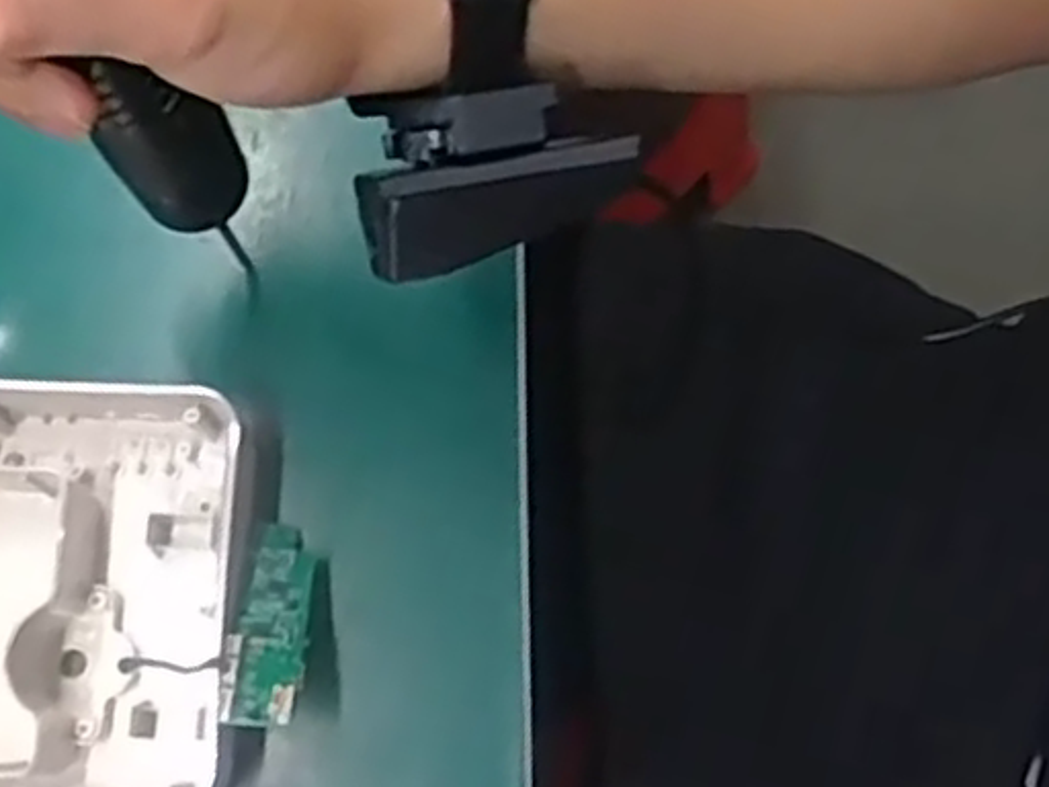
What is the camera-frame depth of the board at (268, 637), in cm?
39.7
